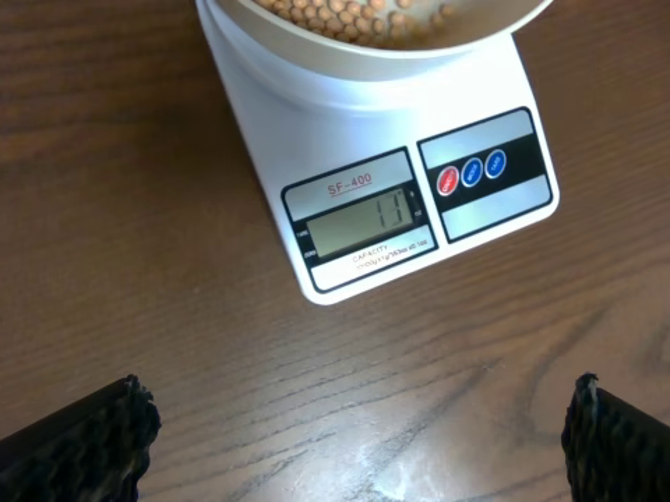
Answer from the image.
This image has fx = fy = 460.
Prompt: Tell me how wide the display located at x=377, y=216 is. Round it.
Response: 0.02 metres.

